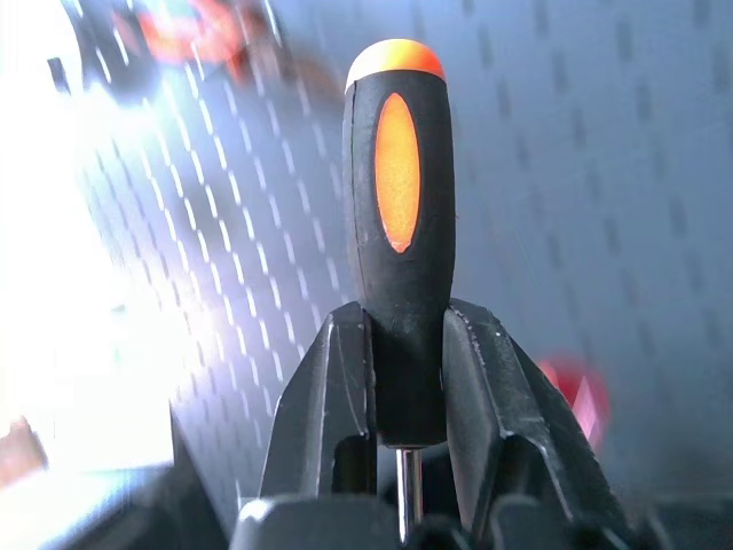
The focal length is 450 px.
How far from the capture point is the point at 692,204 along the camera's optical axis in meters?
0.177

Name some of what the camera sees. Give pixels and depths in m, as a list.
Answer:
- screwdriver [396,218]: 0.089 m

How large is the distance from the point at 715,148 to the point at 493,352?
157mm

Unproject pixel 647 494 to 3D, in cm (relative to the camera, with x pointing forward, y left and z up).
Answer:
(21.6, -13.7, -10.6)

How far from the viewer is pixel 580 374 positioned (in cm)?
21.7

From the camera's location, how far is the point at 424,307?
90 mm

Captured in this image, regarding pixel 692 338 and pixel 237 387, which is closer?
pixel 692 338

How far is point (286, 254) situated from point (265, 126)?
0.078 metres

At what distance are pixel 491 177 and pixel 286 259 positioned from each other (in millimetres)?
137

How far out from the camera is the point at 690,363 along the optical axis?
0.192 m

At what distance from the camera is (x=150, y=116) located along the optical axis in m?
0.303

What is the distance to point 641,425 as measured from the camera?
20.9 cm

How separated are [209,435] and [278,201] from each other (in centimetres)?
22.5

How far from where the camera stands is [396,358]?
91mm

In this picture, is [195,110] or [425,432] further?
[195,110]

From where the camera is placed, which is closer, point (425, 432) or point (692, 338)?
point (425, 432)

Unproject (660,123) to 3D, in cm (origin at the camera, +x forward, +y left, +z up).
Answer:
(17.5, -11.6, 6.1)

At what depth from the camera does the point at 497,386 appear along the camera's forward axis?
0.069 m
